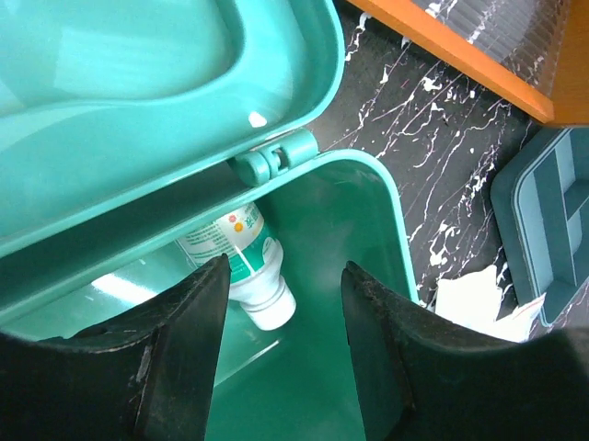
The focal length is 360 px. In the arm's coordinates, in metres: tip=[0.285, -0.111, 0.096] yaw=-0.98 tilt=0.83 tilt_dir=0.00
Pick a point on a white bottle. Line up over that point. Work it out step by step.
White bottle: pixel (240, 234)
Where the gripper would land: (248, 248)
Error right in the picture ≈ -0.004 m
Error up in the picture ≈ 0.008 m
Picture right, in the arm's axes = (cos(yaw), sin(yaw)) = (cos(-0.98), sin(-0.98)) = (0.557, -0.830)
Picture up, in the arm's axes = (-sin(yaw), cos(yaw)) = (0.830, 0.557)
Move = error right * picture right + error up * picture up = -0.004 * (0.557, -0.830) + 0.008 * (0.830, 0.557) = (0.004, 0.008) m
Target = tip + move = (0.285, -0.111) + (0.004, 0.008) = (0.289, -0.103) m
Length of the move = sqrt(0.004^2 + 0.008^2) = 0.009 m
Lined up before moving (within 0.02 m)? 0.009 < 0.02, so yes
